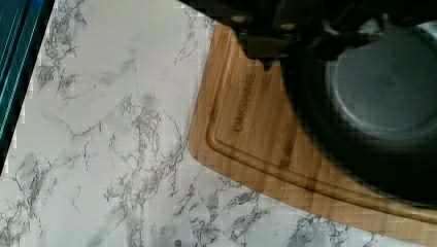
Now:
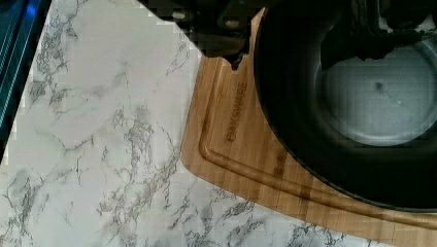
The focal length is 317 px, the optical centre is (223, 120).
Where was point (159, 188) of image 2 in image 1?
[165, 176]
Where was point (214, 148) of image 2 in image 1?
[221, 138]
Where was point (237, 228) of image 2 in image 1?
[242, 217]
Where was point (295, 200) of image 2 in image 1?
[300, 191]
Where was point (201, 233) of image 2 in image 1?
[206, 220]
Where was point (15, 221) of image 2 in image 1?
[24, 204]
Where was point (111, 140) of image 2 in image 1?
[119, 127]
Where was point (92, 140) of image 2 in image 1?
[99, 126]
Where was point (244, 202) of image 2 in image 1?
[250, 192]
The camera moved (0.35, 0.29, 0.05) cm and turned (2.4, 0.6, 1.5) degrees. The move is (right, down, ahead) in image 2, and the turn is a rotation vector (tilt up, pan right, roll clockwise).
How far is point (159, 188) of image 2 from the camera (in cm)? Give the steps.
Match in image 1: (165, 176)
Lens distortion: small
With the camera's turn undone = (165, 176) rotated by (-2.4, -0.6, -1.5) degrees = (163, 191)
Parallax in x = 163 − 159 = 4 px, too small to triangulate
Depth by eye ≈ 28.2 cm
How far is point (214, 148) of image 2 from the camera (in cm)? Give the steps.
Match in image 1: (221, 138)
Lens distortion: small
With the camera's turn undone = (221, 138) rotated by (-2.4, -0.6, -1.5) degrees = (218, 151)
Parallax in x = 218 − 214 = 4 px, too small to triangulate
Depth by eye ≈ 25.6 cm
